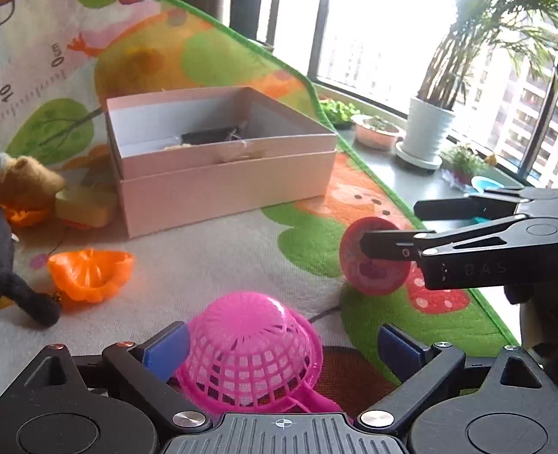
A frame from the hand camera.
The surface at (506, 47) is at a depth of 127.0 cm.
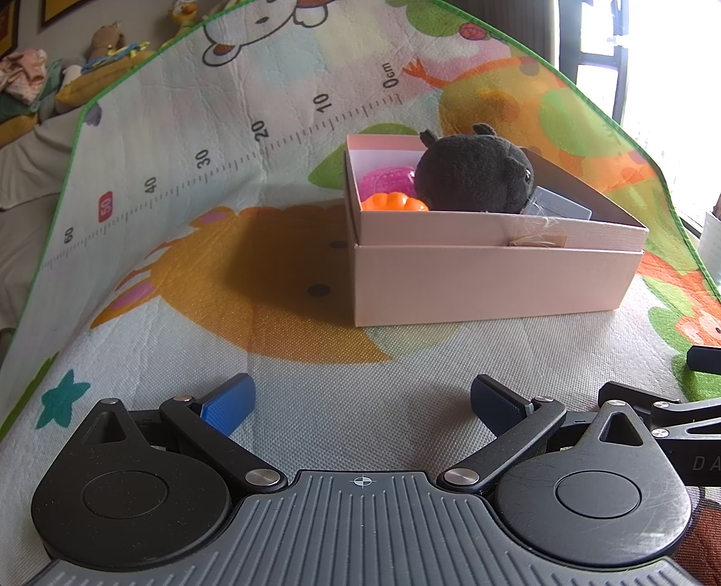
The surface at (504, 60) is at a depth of 34.9 cm.
